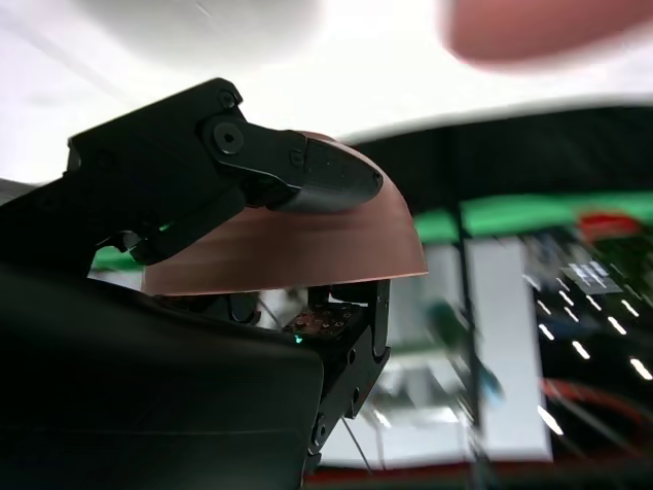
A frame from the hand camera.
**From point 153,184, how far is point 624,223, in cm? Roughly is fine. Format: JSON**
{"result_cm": 85}

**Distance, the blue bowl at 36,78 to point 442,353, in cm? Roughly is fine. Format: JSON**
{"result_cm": null}

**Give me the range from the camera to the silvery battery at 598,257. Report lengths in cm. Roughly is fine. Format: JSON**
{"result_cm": null}

